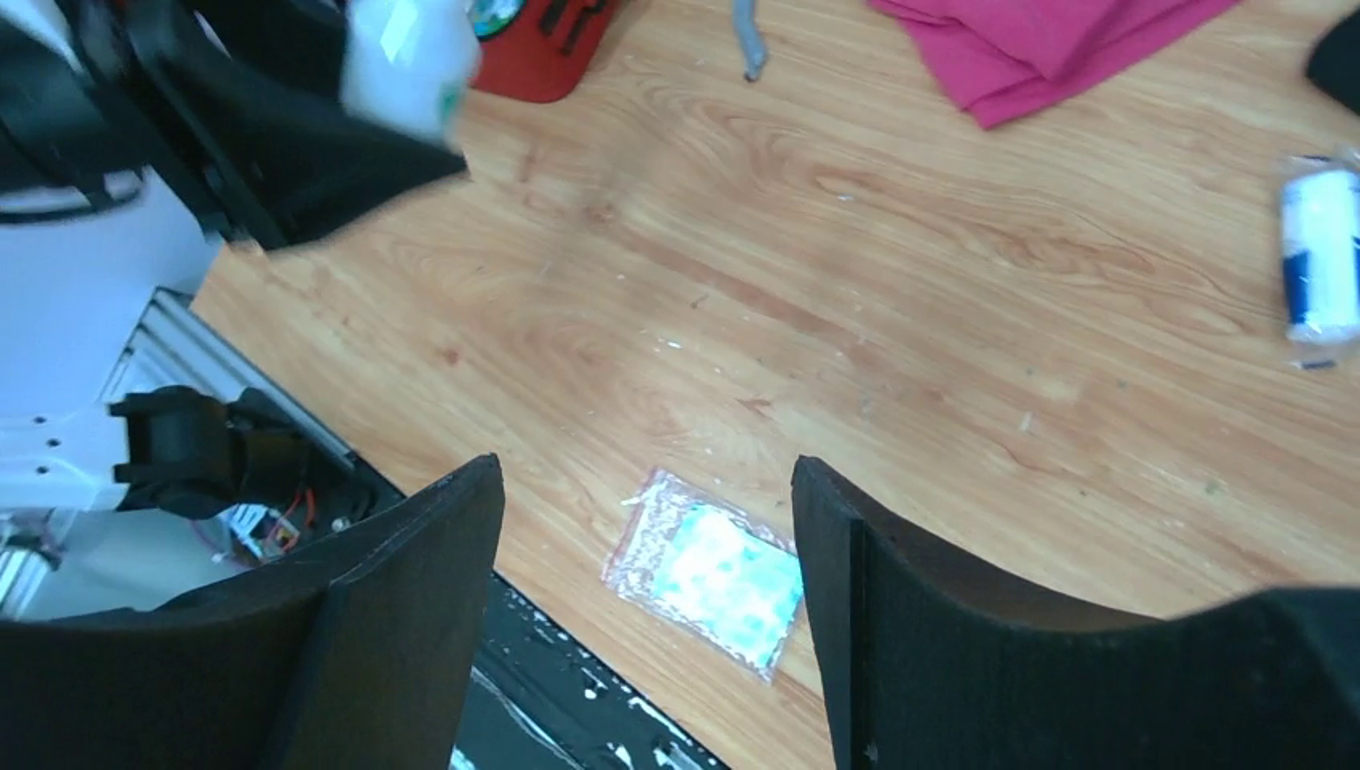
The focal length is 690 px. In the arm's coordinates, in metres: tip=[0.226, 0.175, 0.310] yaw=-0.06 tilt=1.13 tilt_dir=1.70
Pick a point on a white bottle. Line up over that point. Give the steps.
White bottle: at (412, 52)
Spot straight below the gripper: (848, 514)
Error right in the image ~ -0.106 m
Error up in the image ~ 0.156 m
Image right, in the arm's axes = (cos(yaw), sin(yaw)) = (cos(-0.06), sin(-0.06)) = (0.998, -0.060)
Image up, in the arm's axes = (-sin(yaw), cos(yaw)) = (0.060, 0.998)
Move = error right * image right + error up * image up = -0.106 * (0.998, -0.060) + 0.156 * (0.060, 0.998) = (-0.096, 0.162) m
New position = tip + move = (0.226, 0.175) + (-0.096, 0.162) = (0.130, 0.337) m
Distance to move = sqrt((-0.096)**2 + 0.162**2) = 0.188 m
Lined up before the move (within 0.02 m)? 0.188 >= 0.02, so no
